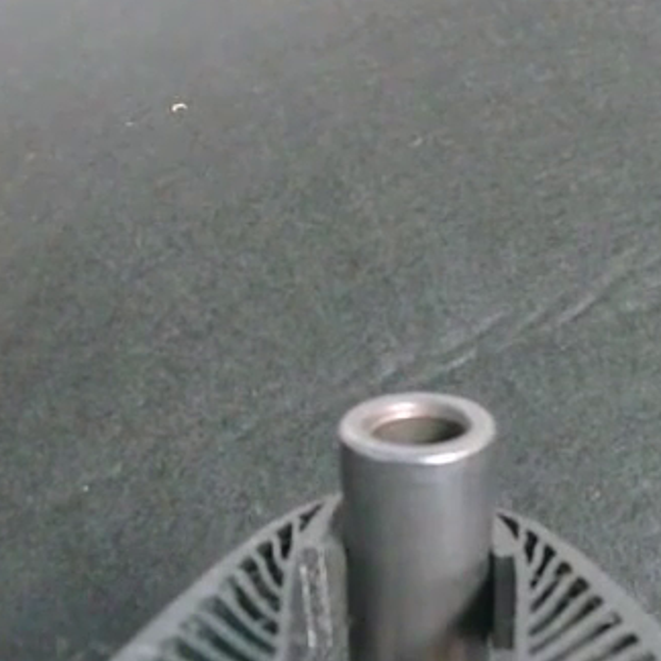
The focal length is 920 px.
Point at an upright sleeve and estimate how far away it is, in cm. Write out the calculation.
Pixel: (417, 488)
Edge pixels: (343, 548), (490, 548)
Size in the image = 490 - 343 = 147 px
Real size ≈ 1.9 cm
Depth = focal length · real size / size in the image = 920 · 1.9 / 147 = 11.9 cm
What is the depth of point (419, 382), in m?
0.26
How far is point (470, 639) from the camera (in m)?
0.12
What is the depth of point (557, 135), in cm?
31.3
